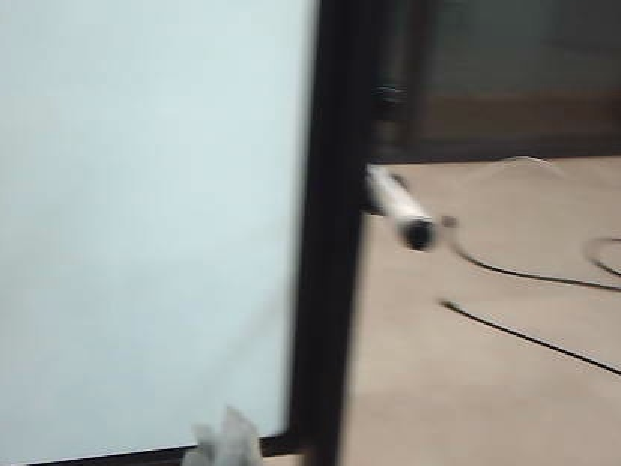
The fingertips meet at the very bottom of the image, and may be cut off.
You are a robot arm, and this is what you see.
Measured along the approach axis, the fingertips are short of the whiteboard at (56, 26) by 232 millimetres.
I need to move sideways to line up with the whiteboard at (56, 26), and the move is 96 millimetres left.
